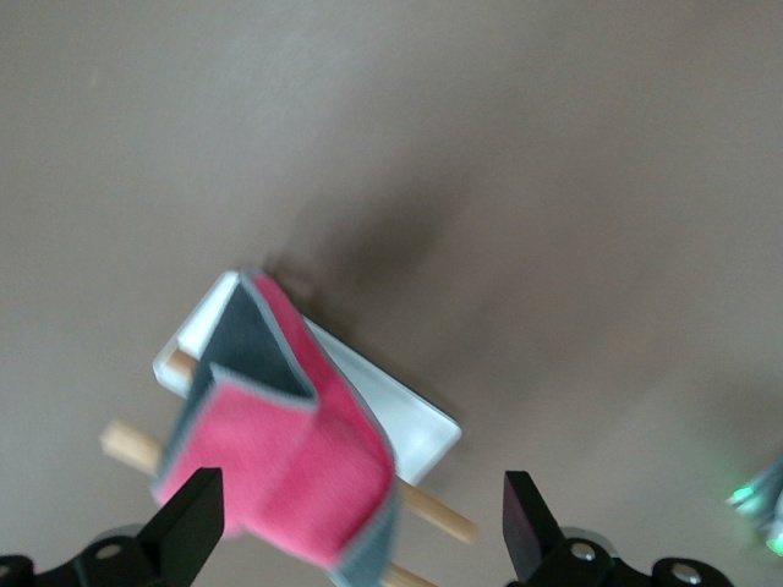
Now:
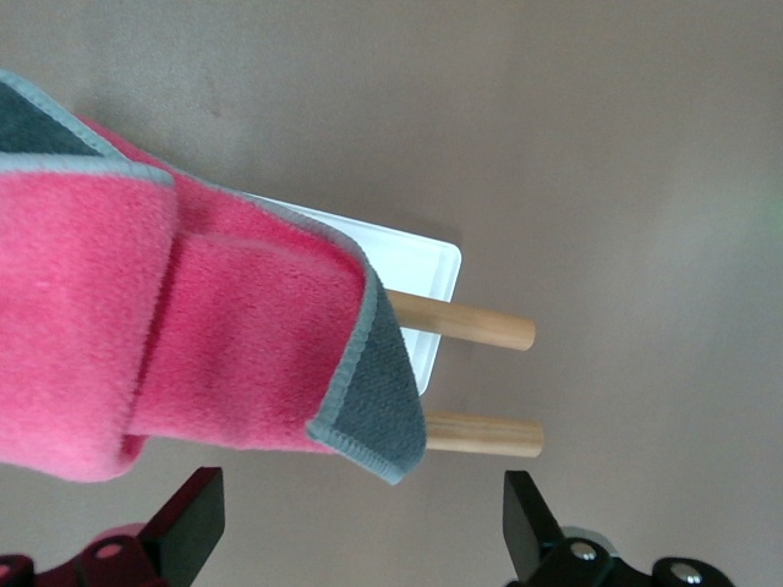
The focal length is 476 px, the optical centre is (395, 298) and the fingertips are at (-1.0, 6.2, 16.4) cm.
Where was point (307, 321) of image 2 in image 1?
[349, 492]
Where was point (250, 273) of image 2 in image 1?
[330, 453]
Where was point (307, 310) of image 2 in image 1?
[351, 485]
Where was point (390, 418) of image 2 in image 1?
[373, 576]
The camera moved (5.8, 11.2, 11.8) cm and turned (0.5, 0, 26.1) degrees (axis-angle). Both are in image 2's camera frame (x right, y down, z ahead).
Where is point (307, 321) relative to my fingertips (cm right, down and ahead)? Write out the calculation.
Match in image 1: (349, 492)
Lens distortion: small
Without the rotation = (349, 492) rotated by (-0.5, 0, -26.1) degrees = (440, 497)
Parallax in y = 497 - 321 = 176 px
Pixels from centre = 497 - 298 = 199 px
Depth = (focal length × move down - pixels from centre × move ahead) / parallax = (476 × 11.2 - 199 × 11.8) / 176 = (5331.2 - 2348.2) / 176 = 2983 / 176 = 16.9 cm
Right of the camera = (x - centre x) × depth / focal length = (307 - 395) × 16.9 / 476 = -3.1 cm
Down from the camera = (y - centre y) × depth / focal length = (321 - 298) × 16.9 / 476 = 0.8 cm
Offset = (right, down, depth) - fingertips = (-3.1, 0.8, 16.9) - (-1.0, 6.2, 16.4) = (-2.1, -5.4, 0.5) cm
Would closing now pinch that exact spot? no
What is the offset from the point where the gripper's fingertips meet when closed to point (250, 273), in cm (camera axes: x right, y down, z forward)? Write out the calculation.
Match in image 1: (330, 453)
Lens distortion: small
Without the rotation = (330, 453) rotated by (-0.5, 0, -26.1) degrees = (406, 470)
Parallax in y = 470 - 273 = 197 px
Pixels from centre = 470 - 298 = 172 px
Depth = (focal length × move down - pixels from centre × move ahead) / parallax = (476 × 11.2 - 172 × 11.8) / 197 = (5331.2 - 2029.6) / 197 = 3301.6 / 197 = 16.8 cm
Right of the camera = (x - centre x) × depth / focal length = (250 - 395) × 16.8 / 476 = -5.1 cm
Down from the camera = (y - centre y) × depth / focal length = (273 - 298) × 16.8 / 476 = -0.9 cm
Offset = (right, down, depth) - fingertips = (-5.1, -0.9, 16.8) - (-1.0, 6.2, 16.4) = (-4.1, -7.1, 0.4) cm
Would closing now pinch that exact spot? no
